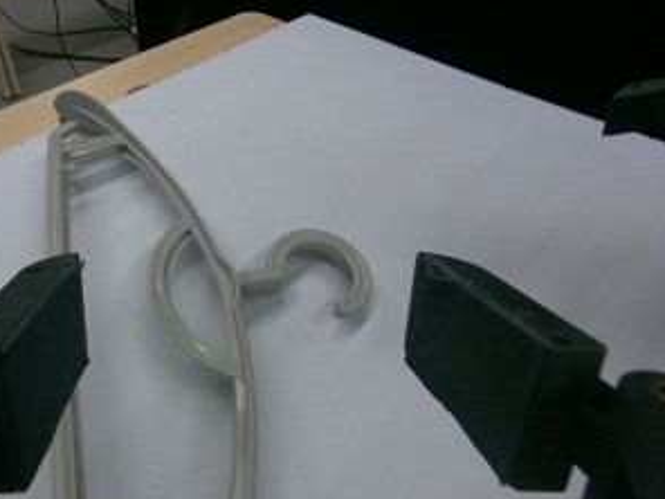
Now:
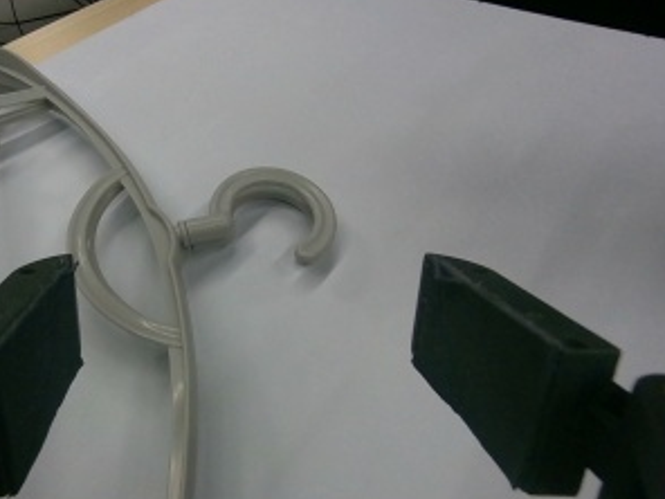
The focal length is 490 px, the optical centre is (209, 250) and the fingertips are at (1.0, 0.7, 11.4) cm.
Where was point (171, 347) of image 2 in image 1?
[236, 378]
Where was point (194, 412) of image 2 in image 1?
[256, 432]
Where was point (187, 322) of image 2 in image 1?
[248, 357]
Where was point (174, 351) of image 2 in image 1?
[238, 382]
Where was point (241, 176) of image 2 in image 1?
[294, 235]
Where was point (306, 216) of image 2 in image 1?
[345, 275]
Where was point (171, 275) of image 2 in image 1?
[236, 317]
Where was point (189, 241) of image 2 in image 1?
[249, 288]
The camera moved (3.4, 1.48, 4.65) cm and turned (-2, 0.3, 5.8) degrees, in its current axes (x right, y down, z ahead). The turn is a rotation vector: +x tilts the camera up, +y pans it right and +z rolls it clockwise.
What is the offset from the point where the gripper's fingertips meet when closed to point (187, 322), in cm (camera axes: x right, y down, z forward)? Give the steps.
Same point in image 1: (248, 357)
Lens distortion: small
Without the rotation = (248, 357) rotated by (2, -0.3, -5.8) degrees = (255, 335)
Parallax in x = 255 - 187 = 68 px
Pixels from centre = 255 - 209 = 46 px
Depth = (focal length * move right - pixels from centre * move ahead) / parallax = (490 * 3.4 - 46 * 4.65) / 68 = (1666 - 213.9) / 68 = 1452.1 / 68 = 21.4 cm
Right of the camera = (x - centre x) * depth / focal length = (187 - 209) * 21.4 / 490 = -1.0 cm
Down from the camera = (y - centre y) * depth / focal length = (322 - 250) * 21.4 / 490 = 3.1 cm
From the fingertips = (right, down, depth) - fingertips = (-1.0, 3.1, 21.4) - (1.0, 0.7, 11.4) = (-2.0, 2.4, 10.0) cm
Between the fingers? no
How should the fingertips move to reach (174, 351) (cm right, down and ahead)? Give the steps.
Same point in image 1: (238, 382)
Lens distortion: small
Without the rotation = (238, 382) rotated by (2, -0.3, -5.8) degrees = (247, 360)
Parallax in x = 247 - 174 = 73 px
Pixels from centre = 247 - 209 = 38 px
Depth = (focal length * move right - pixels from centre * move ahead) / parallax = (490 * 3.4 - 38 * 4.65) / 73 = (1666 - 176.7) / 73 = 1489.3 / 73 = 20.4 cm
Right of the camera = (x - centre x) * depth / focal length = (174 - 209) * 20.4 / 490 = -1.5 cm
Down from the camera = (y - centre y) * depth / focal length = (351 - 250) * 20.4 / 490 = 4.2 cm
From the fingertips = (right, down, depth) - fingertips = (-1.5, 4.2, 20.4) - (1.0, 0.7, 11.4) = (-2.5, 3.5, 9.0) cm
Between the fingers? no
